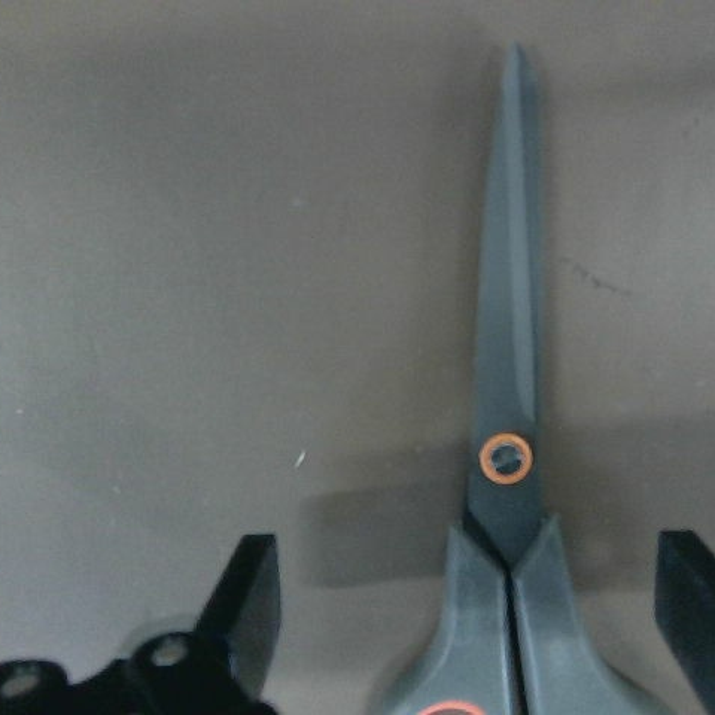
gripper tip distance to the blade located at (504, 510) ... 3 centimetres
